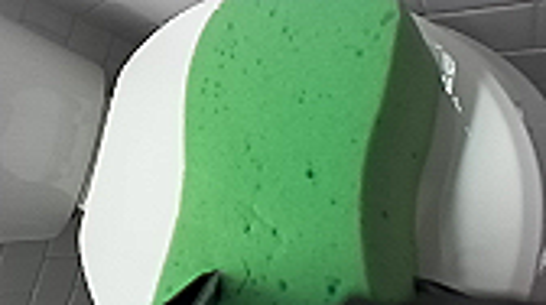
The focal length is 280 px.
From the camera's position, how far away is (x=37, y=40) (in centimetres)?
42.4

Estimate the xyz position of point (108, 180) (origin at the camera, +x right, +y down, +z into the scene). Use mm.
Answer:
(-187, 30, 338)

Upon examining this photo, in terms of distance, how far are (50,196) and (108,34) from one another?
379 mm

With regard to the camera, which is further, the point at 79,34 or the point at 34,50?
the point at 79,34

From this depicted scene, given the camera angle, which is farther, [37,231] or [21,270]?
[21,270]

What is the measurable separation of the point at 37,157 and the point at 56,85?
107 millimetres

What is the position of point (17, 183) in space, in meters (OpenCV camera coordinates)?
(-0.333, 0.038, 0.379)

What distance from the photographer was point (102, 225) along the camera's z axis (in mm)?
327

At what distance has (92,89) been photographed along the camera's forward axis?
0.44 metres

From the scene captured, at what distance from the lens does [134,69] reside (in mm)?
359

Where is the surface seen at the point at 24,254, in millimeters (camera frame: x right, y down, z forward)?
(-523, 217, 612)

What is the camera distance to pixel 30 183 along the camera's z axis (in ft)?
1.27

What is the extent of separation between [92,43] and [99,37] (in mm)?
20

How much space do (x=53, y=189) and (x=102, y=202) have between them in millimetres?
128

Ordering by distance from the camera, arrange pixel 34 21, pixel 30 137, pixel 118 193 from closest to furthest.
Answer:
pixel 118 193, pixel 30 137, pixel 34 21

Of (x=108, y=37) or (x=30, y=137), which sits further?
(x=108, y=37)

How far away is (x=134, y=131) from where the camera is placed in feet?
1.06

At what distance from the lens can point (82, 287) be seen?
0.71 meters

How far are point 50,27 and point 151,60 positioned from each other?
1.212ft

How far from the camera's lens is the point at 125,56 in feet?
2.09

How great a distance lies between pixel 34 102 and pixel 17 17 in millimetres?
252

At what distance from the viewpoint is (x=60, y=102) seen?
408 mm

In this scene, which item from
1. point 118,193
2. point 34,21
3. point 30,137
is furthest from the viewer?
point 34,21
